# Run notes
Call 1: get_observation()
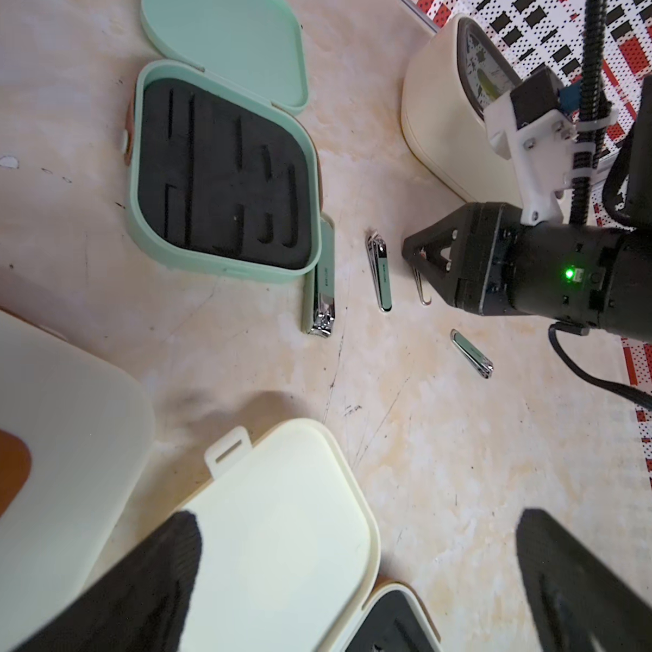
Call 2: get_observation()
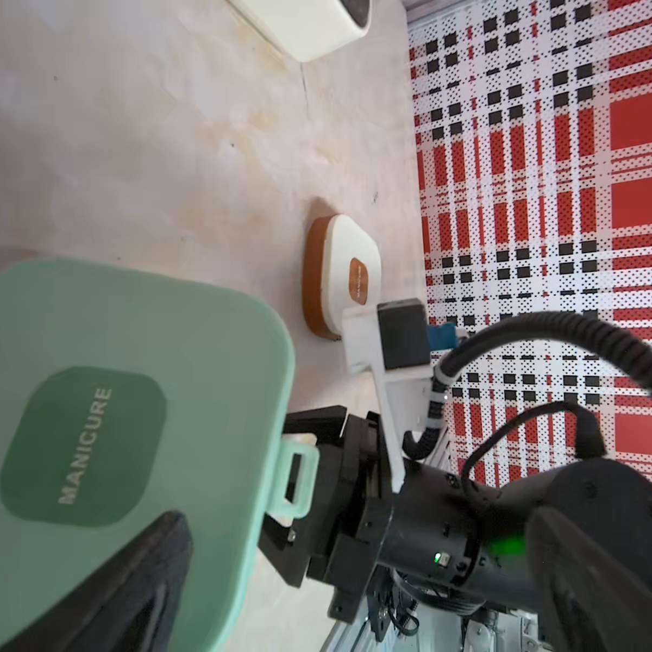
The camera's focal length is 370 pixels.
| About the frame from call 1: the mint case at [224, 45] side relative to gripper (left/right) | left |
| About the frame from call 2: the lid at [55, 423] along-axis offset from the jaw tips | 1.6 cm |
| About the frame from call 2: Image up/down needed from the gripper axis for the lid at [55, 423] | up |
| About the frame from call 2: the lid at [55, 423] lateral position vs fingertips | left 8.2 cm |
